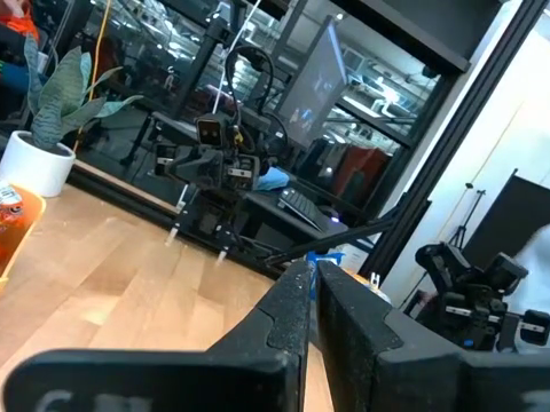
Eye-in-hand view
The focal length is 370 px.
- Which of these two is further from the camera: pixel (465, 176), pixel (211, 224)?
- Pixel (465, 176) lies farther out.
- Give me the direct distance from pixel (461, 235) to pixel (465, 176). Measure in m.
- That's roughly 0.50 m.
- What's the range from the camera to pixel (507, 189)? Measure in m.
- Approximately 2.92 m.
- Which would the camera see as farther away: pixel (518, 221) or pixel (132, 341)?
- Pixel (518, 221) is the farther one.
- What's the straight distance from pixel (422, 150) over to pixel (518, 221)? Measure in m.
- It comes to 1.08 m.
